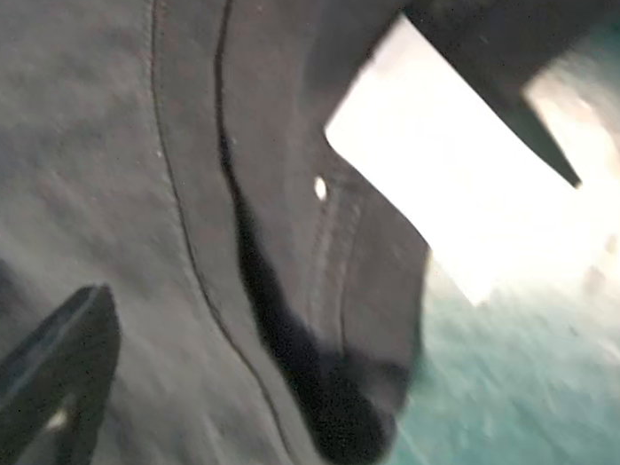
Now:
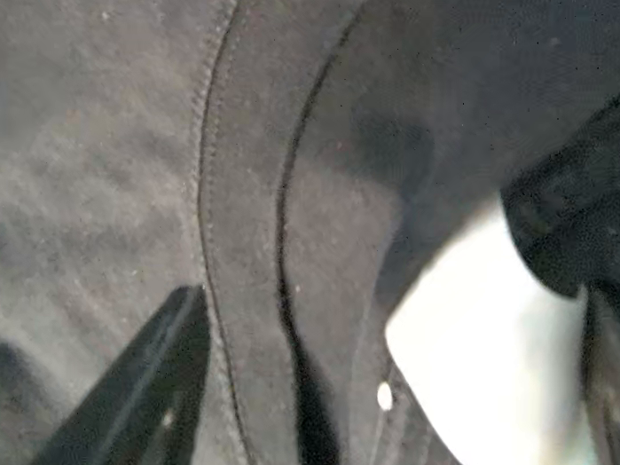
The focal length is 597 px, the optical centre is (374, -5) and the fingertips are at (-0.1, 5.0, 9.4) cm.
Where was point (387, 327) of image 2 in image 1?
[327, 125]
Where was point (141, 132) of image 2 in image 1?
[103, 28]
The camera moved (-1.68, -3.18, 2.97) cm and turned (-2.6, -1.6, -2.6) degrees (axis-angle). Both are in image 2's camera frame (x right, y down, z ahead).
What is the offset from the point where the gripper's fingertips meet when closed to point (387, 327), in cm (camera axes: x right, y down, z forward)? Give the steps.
In image 1: (327, 125)
Lens distortion: small
With the camera's turn undone = (327, 125) rotated by (2.6, 1.6, 2.6) degrees = (339, 95)
Disparity in y = 95 - 327 = -232 px
Pixels from centre = 95 - (-5) = 100 px
Depth = (focal length · move down - pixels from centre · move ahead) / disparity = (597 · (-3.18) - 100 · 2.97) / (-232) = (-1898.46 - 297) / (-232) = -2195.46 / (-232) = 9.5 cm
Right of the camera ≈ 0.2 cm
Down from the camera ≈ 4.9 cm
From the fingertips = (right, down, depth) - fingertips = (0.2, 4.9, 9.5) - (-0.1, 5.0, 9.4) = (0.3, -0.1, 0.1) cm
Is that point where the fingertips would close? yes
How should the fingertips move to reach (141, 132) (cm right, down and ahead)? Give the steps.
In image 1: (103, 28)
Lens distortion: small
With the camera's turn undone = (103, 28) rotated by (2.6, 1.6, 2.6) degrees = (123, -11)
Disparity in y = -11 - 132 = -143 px
Pixels from centre = -11 - (-5) = -6 px
Depth = (focal length · move down - pixels from centre · move ahead) / disparity = (597 · (-3.18) - (-6) · 2.97) / (-143) = (-1898.46 - (-17.82)) / (-143) = -1880.64 / (-143) = 13.2 cm
Right of the camera ≈ -5.1 cm
Down from the camera ≈ 2.8 cm
From the fingertips = (right, down, depth) - fingertips = (-5.1, 2.8, 13.2) - (-0.1, 5.0, 9.4) = (-5.0, -2.2, 3.8) cm
Is that point where the fingertips would close? no
